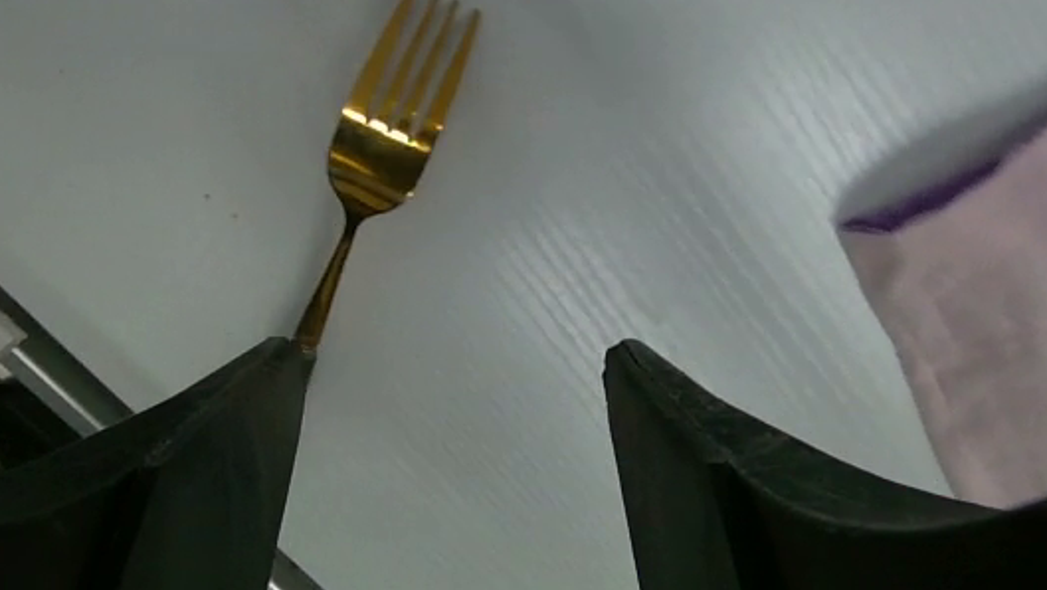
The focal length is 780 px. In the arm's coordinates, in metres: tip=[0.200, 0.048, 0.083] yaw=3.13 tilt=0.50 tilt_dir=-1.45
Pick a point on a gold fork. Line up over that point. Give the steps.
Gold fork: at (388, 129)
Going straight down, the gripper lands at: (481, 229)
Gap right in the picture ≈ -0.022 m
Gap up in the picture ≈ 0.030 m
Picture right, in the arm's axes = (cos(yaw), sin(yaw)) = (cos(3.13), sin(3.13)) = (-1.000, 0.012)
Picture up, in the arm's axes = (-sin(yaw), cos(yaw)) = (-0.012, -1.000)
Move = gap right × picture right + gap up × picture up = -0.022 × (-1.000, 0.012) + 0.030 × (-0.012, -1.000) = (0.022, -0.030) m
Goal = tip + move = (0.200, 0.048) + (0.022, -0.030) = (0.222, 0.018) m
Length of the move = √(0.022² + (-0.030)²) = 0.037 m
Lined up already (within 0.02 m)? 0.037 ≥ 0.02, so no
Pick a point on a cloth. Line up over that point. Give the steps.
Cloth: at (986, 272)
Going straight down, the gripper lands at: (481, 229)
Gap right in the picture ≈ 0.132 m
Gap up in the picture ≈ -0.006 m
Picture right, in the arm's axes = (cos(yaw), sin(yaw)) = (cos(3.13), sin(3.13)) = (-1.000, 0.012)
Picture up, in the arm's axes = (-sin(yaw), cos(yaw)) = (-0.012, -1.000)
Move = gap right × picture right + gap up × picture up = 0.132 × (-1.000, 0.012) + (-0.006) × (-0.012, -1.000) = (-0.132, 0.008) m
Goal = tip + move = (0.200, 0.048) + (-0.132, 0.008) = (0.068, 0.056) m
Length of the move = √((-0.132)² + 0.008²) = 0.132 m
Lined up already (within 0.02 m)? 0.132 ≥ 0.02, so no
